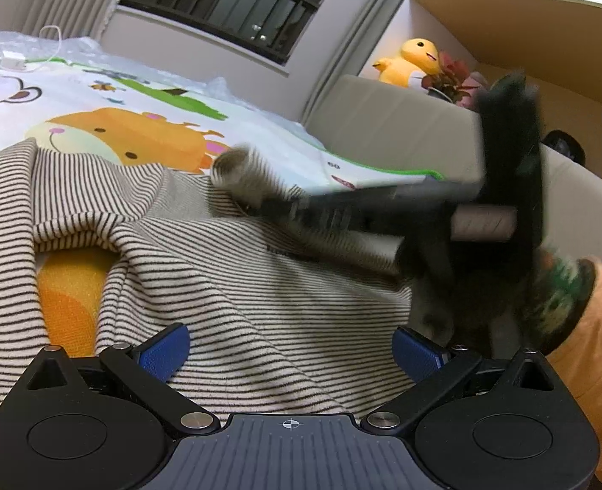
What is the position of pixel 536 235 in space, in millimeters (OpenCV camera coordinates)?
(101, -5, 108)

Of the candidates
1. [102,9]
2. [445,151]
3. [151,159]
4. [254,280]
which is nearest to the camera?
[254,280]

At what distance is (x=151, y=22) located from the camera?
4.894 ft

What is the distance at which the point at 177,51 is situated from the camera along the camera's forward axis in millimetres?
1657

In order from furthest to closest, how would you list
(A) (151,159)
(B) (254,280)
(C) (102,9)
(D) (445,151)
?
(C) (102,9), (D) (445,151), (A) (151,159), (B) (254,280)

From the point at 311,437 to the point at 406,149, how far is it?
83.2cm

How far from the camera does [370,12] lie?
1646 millimetres

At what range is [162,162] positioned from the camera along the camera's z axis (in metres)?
0.30

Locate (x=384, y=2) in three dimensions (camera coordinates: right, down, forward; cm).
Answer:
(55.3, -156.6, 155.5)

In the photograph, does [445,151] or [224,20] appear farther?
[224,20]

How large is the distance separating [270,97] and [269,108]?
8.5 centimetres

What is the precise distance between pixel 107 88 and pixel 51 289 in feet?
1.67

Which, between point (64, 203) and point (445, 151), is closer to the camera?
point (64, 203)

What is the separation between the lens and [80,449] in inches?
1.62

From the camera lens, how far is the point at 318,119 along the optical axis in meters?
1.31

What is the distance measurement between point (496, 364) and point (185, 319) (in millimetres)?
128

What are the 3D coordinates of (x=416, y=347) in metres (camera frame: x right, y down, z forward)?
(0.042, 0.037, 0.106)

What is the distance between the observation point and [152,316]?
13.7 centimetres

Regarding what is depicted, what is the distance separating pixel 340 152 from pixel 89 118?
2.853ft

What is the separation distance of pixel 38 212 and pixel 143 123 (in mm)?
265

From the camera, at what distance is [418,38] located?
121.2cm

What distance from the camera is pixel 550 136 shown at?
84.4cm

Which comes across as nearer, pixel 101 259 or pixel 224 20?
pixel 101 259
